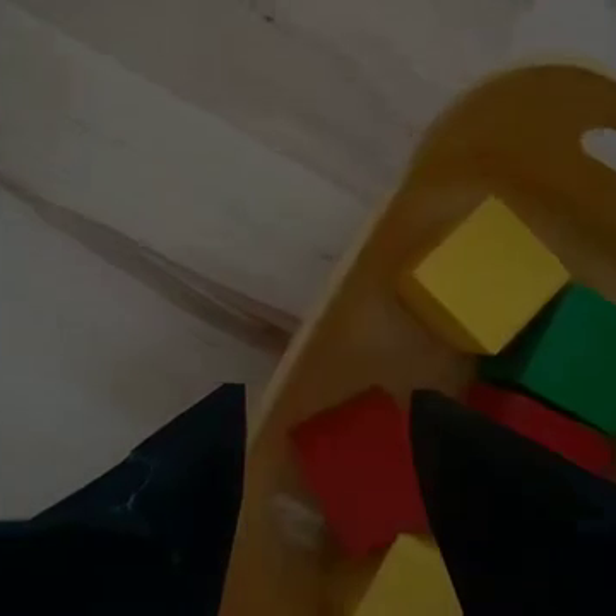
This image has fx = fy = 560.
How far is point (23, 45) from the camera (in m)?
0.17
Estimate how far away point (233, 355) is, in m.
0.17
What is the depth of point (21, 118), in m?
0.17
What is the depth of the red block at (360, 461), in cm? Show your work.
True size ≈ 3.8 cm
Edges: (337, 405), (393, 541)
Size in the image = √((393 − 337)² + (541 − 405)²) = 147 px
Depth = focal length × true size ÷ size in the image = 560 × 3.8 ÷ 147 = 14.5 cm
